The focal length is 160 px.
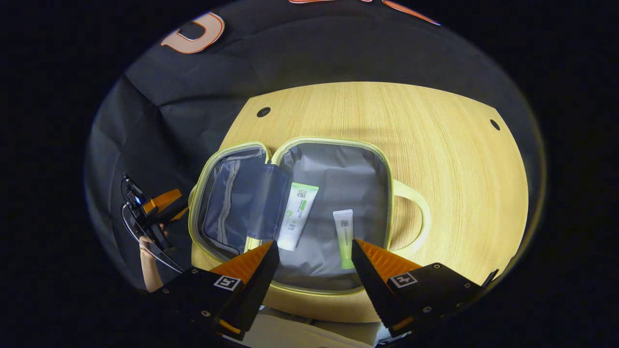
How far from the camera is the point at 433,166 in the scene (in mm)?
285

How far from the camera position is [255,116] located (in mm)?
534

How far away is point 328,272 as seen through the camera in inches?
9.58

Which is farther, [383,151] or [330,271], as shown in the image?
[383,151]

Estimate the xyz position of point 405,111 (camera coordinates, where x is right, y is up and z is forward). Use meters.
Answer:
(0.282, 0.225, 0.360)

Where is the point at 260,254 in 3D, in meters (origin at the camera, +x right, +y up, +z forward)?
(-0.044, -0.076, 0.119)

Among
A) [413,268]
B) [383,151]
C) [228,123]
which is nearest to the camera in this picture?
[413,268]

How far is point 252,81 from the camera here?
1.502 ft

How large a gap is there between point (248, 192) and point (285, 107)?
0.369 m

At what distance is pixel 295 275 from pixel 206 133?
711 mm

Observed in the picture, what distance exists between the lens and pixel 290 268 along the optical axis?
10.38 inches

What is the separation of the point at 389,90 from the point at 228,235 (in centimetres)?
68.2

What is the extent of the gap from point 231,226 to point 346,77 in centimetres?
62.2

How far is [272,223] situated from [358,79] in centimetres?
56.3

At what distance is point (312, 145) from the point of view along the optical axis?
1.063ft

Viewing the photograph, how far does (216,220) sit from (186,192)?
47.0cm

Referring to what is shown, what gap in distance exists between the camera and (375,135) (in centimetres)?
36.1

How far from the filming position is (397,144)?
335 mm

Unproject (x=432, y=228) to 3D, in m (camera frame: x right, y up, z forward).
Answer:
(0.259, -0.119, 0.239)

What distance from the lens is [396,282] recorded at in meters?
0.061

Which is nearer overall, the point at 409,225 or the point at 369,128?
the point at 409,225

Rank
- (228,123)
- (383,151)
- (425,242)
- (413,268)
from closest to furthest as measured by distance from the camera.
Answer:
(413,268) < (425,242) < (383,151) < (228,123)

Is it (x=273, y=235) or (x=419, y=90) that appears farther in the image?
(x=419, y=90)
